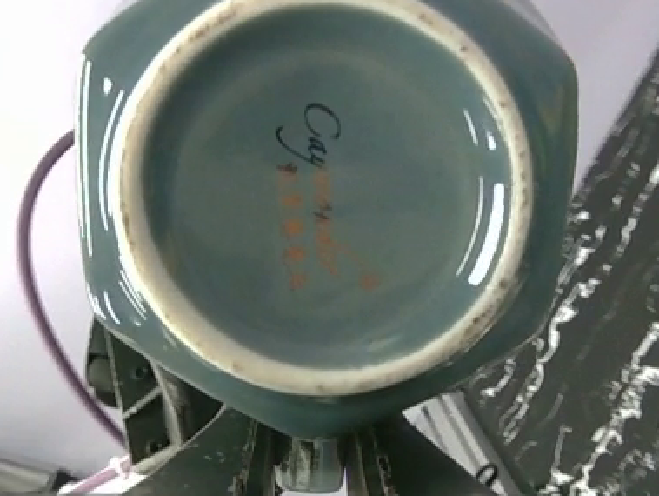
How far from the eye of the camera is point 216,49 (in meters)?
0.072

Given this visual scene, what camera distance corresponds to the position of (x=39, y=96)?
2.182 ft

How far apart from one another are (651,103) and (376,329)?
2.249ft

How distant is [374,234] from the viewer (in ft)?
0.265

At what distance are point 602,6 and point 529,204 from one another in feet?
2.398

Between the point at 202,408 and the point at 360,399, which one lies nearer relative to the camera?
the point at 360,399

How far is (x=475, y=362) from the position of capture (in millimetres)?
83

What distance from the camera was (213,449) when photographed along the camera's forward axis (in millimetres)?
91

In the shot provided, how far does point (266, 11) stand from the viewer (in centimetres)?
7.0

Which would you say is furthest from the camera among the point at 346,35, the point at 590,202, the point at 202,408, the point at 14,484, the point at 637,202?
the point at 14,484

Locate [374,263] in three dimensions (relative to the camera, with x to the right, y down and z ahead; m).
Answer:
(0.005, 0.002, 0.081)

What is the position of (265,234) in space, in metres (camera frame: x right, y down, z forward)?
(-0.008, -0.002, 0.081)

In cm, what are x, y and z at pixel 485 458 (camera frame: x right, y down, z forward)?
(16.2, 21.8, 69.5)

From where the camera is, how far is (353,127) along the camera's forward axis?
0.256ft

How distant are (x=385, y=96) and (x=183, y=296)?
0.032m

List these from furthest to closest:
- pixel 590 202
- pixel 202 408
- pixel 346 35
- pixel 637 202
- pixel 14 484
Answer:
pixel 14 484 > pixel 590 202 > pixel 637 202 > pixel 202 408 > pixel 346 35

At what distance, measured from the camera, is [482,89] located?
7.3 cm

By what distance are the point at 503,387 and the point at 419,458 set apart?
0.665 metres

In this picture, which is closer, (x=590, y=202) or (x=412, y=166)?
(x=412, y=166)

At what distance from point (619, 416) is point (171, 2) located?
56.3cm

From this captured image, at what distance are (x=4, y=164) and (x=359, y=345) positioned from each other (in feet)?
2.270

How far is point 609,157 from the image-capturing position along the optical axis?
2.306 ft
